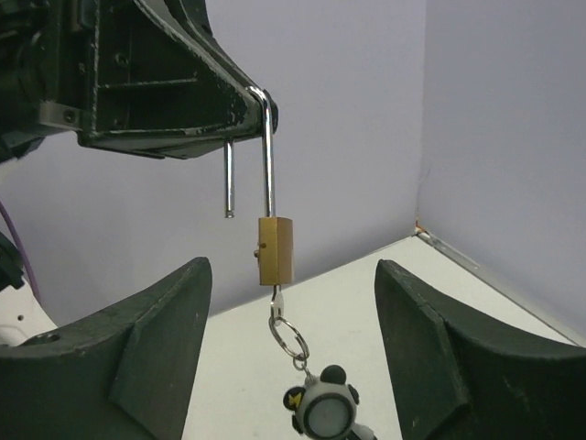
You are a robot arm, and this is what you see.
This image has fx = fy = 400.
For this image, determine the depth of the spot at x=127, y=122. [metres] 0.183 metres
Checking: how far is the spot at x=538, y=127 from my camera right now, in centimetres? 67.7 centimetres
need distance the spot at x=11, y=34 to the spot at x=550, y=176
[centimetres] 76.8 centimetres
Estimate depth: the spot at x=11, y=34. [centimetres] 22.7 centimetres
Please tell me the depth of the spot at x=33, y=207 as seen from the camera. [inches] 25.5 inches
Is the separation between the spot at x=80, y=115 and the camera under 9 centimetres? no
